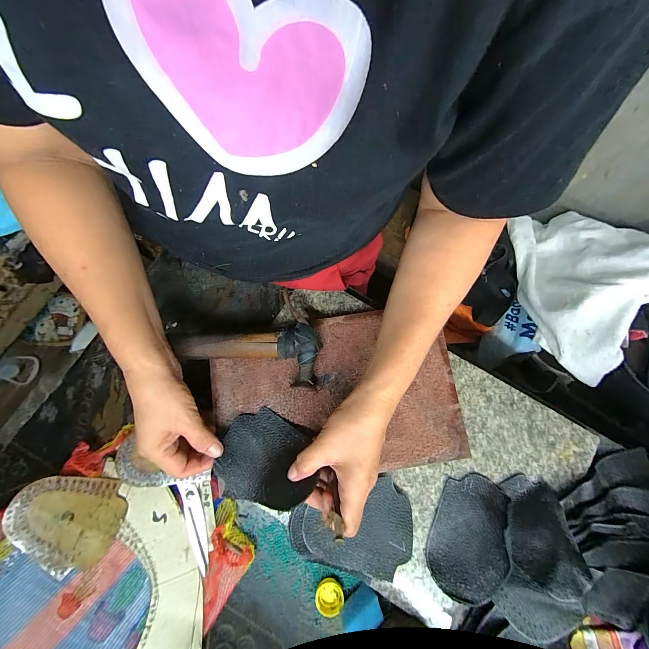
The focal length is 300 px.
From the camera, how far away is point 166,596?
318mm

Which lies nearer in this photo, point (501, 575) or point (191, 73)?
point (191, 73)

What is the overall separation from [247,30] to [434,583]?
47.5 cm

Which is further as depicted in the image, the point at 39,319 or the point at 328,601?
the point at 39,319

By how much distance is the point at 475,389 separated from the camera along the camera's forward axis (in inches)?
14.48

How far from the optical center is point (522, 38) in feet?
0.412

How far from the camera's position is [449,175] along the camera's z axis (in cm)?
21.5

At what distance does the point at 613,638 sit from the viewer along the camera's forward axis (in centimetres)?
31.7

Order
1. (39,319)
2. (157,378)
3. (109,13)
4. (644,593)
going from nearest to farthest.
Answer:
1. (109,13)
2. (157,378)
3. (644,593)
4. (39,319)

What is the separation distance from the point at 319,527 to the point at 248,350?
207 millimetres

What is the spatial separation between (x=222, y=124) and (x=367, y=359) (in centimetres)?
26.2

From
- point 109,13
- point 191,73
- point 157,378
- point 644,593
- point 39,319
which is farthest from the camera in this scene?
point 39,319

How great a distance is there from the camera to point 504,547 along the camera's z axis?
1.023 ft

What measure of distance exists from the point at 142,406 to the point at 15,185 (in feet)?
0.686

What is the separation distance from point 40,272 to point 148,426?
1.694 ft

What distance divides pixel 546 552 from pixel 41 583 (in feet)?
1.660

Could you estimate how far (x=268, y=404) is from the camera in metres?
0.344

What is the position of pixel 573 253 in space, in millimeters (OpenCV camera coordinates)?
(486, -138, 586)

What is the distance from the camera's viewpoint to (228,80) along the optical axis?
0.516 feet

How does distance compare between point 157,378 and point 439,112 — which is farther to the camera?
point 157,378

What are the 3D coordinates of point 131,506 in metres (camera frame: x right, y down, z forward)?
(-0.213, 0.201, 0.331)

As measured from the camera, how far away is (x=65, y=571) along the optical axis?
302mm

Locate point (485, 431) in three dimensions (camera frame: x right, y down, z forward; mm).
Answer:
(192, 127, 357)
